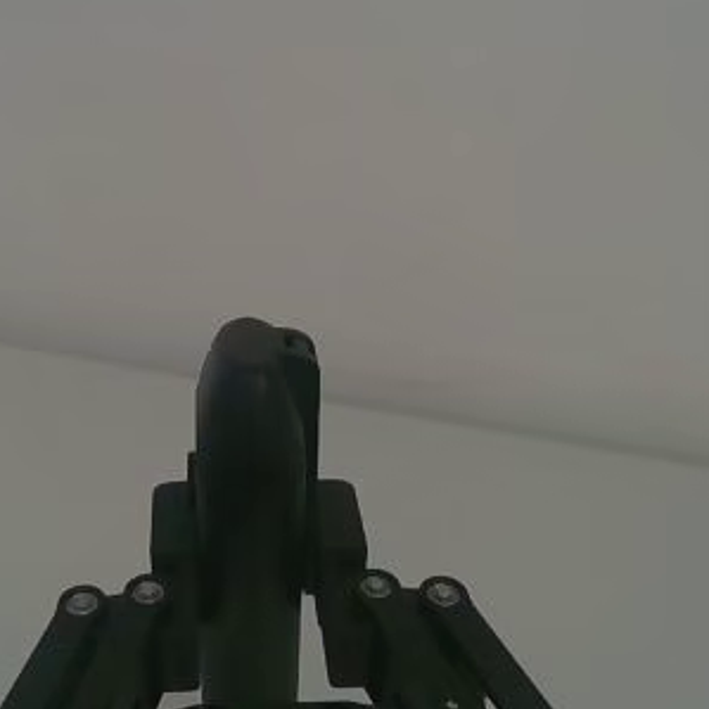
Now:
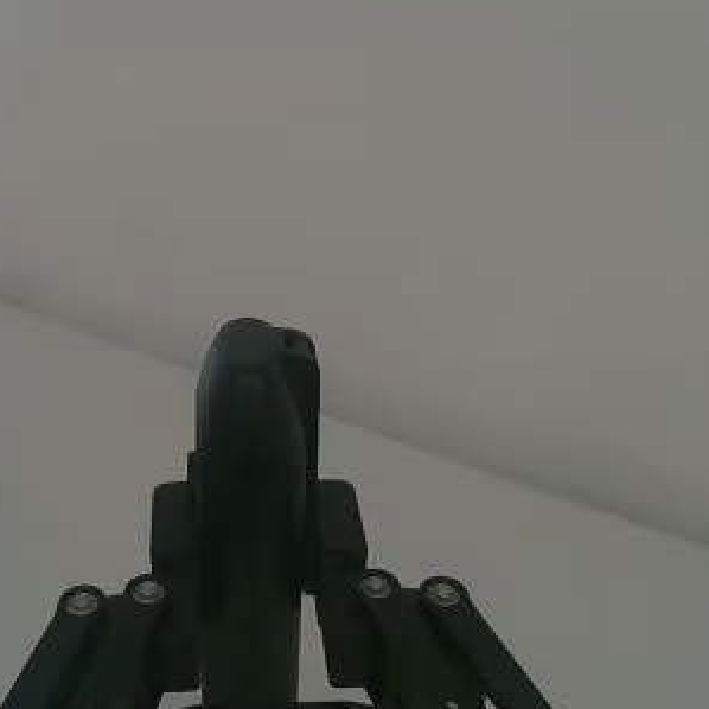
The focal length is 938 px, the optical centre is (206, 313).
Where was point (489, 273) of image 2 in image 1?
[69, 219]
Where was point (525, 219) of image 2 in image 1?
[88, 175]
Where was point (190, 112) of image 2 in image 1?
out of view
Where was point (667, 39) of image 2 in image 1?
[161, 38]
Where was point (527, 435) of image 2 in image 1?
[112, 341]
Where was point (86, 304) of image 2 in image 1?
out of view
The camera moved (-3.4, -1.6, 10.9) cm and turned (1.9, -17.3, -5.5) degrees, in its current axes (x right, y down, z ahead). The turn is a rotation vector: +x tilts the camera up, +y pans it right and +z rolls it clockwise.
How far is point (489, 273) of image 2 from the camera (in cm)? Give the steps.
Match in image 1: (69, 219)
Lens distortion: small
Corrected for the turn = (69, 219) rotated by (-1.9, 17.3, 5.5) degrees = (362, 251)
Disparity in x = 362 - 489 = -127 px
Pixels from centre = 362 - 206 = 156 px
Depth = (focal length * move right - pixels from centre * move ahead) / disparity = (938 * (-3.4) - 156 * 10.9) / (-127) = (-3189.2 - 1700.4) / (-127) = -4889.6 / (-127) = 38.5 cm
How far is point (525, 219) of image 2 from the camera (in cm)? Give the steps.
Match in image 1: (88, 175)
Lens distortion: small
Corrected for the turn = (88, 175) rotated by (-1.9, 17.3, 5.5) degrees = (386, 209)
Disparity in x = 386 - 525 = -139 px
Pixels from centre = 386 - 206 = 180 px
Depth = (focal length * move right - pixels from centre * move ahead) / disparity = (938 * (-3.4) - 180 * 10.9) / (-139) = (-3189.2 - 1962) / (-139) = -5151.2 / (-139) = 37.1 cm
